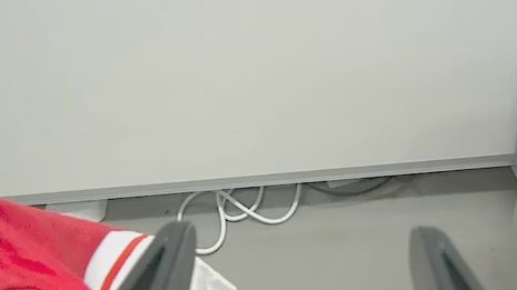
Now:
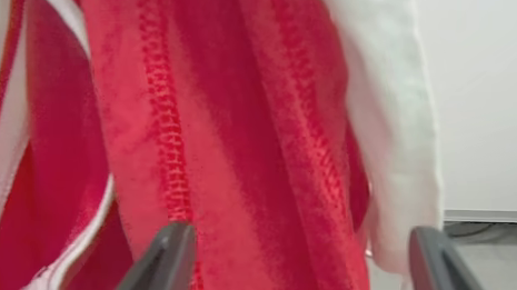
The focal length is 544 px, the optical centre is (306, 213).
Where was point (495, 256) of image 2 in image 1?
[396, 209]
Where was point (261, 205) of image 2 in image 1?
moved
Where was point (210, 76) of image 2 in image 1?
moved
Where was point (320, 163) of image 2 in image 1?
moved
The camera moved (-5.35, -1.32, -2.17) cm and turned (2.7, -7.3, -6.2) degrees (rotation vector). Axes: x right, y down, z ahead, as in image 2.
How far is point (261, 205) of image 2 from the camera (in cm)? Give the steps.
In image 1: it moved, so can't triangulate
Depth ≈ 12.9 cm
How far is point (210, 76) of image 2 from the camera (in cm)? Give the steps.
In image 1: it moved, so can't triangulate
Depth ≈ 12.1 cm
